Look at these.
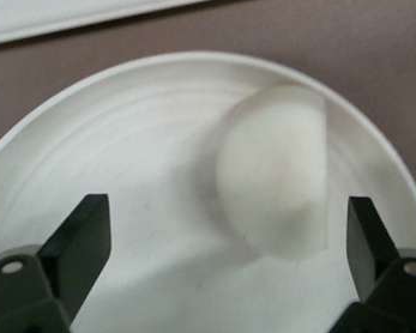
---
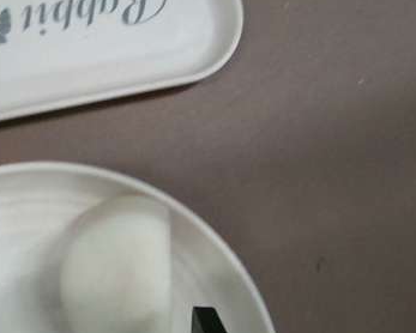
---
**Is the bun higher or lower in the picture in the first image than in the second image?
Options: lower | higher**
higher

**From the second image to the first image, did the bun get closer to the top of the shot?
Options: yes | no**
yes

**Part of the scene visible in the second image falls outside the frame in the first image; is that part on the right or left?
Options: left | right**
right

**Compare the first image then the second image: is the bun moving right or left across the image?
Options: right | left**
left

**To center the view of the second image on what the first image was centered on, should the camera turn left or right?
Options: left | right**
left

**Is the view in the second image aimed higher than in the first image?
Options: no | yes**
yes

